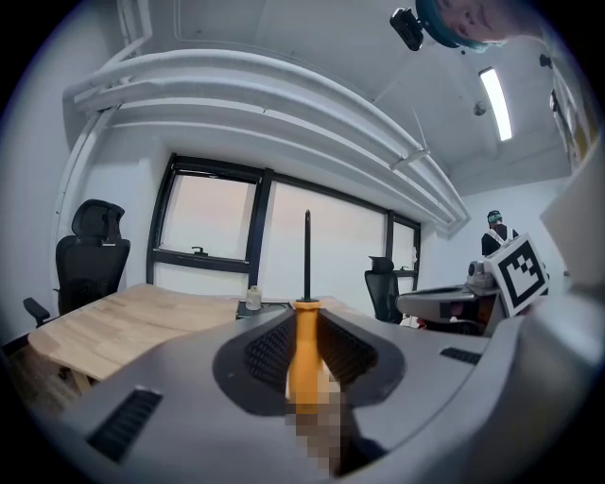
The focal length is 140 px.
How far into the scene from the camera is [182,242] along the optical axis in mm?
954

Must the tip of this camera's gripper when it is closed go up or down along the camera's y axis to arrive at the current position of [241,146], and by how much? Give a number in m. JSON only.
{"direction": "up", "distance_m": 0.746}

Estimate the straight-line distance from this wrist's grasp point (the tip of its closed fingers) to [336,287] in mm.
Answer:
1470

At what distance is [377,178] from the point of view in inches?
51.72

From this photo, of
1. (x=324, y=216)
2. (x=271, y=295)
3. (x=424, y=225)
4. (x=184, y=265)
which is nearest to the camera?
(x=184, y=265)

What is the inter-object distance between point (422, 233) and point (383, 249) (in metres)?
1.013

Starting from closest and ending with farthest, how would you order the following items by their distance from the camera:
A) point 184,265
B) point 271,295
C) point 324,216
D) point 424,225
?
point 184,265 → point 271,295 → point 324,216 → point 424,225

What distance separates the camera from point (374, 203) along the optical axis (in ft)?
5.319

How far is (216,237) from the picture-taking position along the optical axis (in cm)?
105.6

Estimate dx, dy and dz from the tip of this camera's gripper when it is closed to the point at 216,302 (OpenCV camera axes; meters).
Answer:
(-0.453, 0.265, 0.555)

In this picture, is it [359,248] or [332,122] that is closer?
[332,122]

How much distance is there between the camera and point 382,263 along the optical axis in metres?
1.214

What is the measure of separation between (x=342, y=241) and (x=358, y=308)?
863 millimetres

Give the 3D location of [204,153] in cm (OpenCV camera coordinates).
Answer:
(-77.7, -71.9, 91.8)

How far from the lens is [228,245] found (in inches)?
43.01

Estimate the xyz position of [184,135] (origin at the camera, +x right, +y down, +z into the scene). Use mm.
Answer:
(-822, -759, 701)

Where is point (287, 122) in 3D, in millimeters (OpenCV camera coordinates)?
(-90, -842, 826)

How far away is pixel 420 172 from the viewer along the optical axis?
1.116m

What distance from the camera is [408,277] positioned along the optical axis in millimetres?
1919

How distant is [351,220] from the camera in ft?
5.109

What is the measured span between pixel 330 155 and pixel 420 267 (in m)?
2.250

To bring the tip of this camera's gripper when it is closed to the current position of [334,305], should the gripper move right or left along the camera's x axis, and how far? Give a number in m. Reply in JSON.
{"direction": "right", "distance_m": 0.203}

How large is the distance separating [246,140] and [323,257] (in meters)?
1.217

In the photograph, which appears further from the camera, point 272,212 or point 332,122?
point 272,212

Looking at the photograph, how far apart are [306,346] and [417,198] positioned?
2.270 metres

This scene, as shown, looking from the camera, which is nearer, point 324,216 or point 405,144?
point 405,144

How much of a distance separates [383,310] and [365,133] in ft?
4.547
